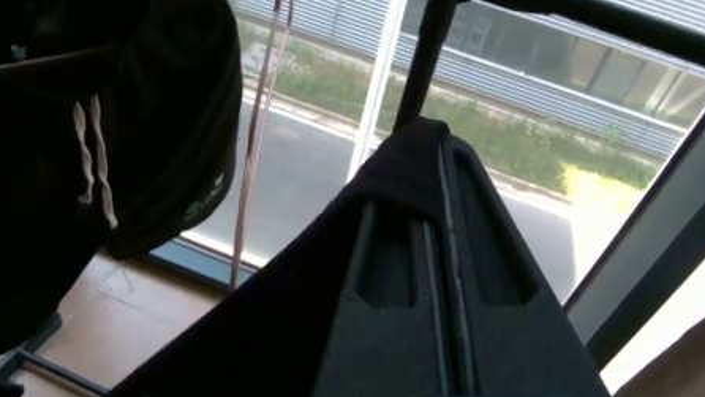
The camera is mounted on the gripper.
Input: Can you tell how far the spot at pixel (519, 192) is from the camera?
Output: 114 cm
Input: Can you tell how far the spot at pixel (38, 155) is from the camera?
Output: 62 cm
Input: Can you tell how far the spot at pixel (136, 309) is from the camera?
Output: 137 cm
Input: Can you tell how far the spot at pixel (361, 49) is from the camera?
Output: 103 cm
